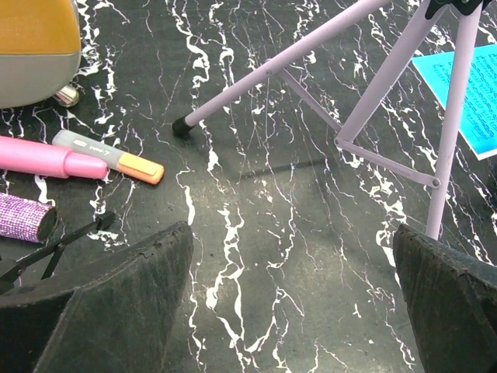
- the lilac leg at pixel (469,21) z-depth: 23.8 centimetres
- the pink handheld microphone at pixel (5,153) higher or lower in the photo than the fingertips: higher
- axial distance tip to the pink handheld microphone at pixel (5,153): 15.2 centimetres
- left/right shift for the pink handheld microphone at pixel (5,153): left 28.3 centimetres
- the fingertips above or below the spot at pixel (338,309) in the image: above
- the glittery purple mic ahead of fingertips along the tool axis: 8.8 centimetres
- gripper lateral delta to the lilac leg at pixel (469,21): right 12.5 centimetres
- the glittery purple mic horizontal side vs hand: left
